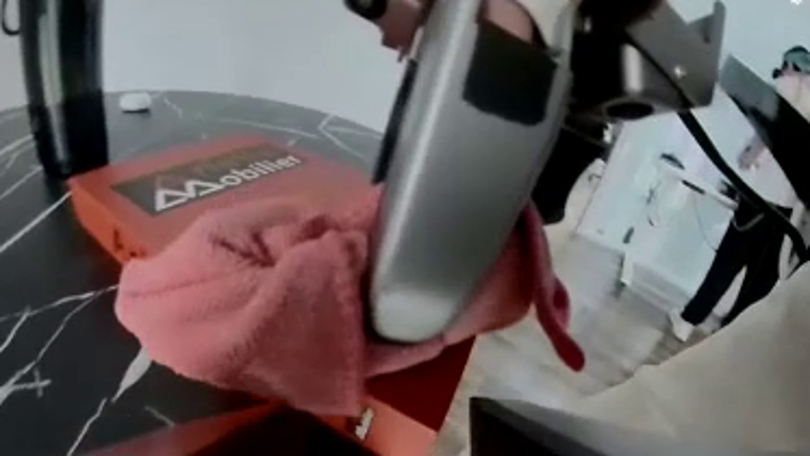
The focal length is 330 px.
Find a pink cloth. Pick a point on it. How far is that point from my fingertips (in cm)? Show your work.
Where the fingertips would meet: pixel (412, 393), depth ≈ 11.0 cm
Pink cloth: pixel (252, 302), depth ≈ 7.7 cm
Forward = object depth − fingertip depth = 7.7 − 11.0 = -3.3 cm
Right of the fingertips ≈ -4.2 cm
Down from the fingertips ≈ -3.9 cm
Straight-line distance = √(forward² + right² + down²) = √((-3.3)² + (-4.2)² + (-3.9)²) = 6.6 cm
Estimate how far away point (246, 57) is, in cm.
73.4
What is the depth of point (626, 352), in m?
1.297
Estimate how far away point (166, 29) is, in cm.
57.4
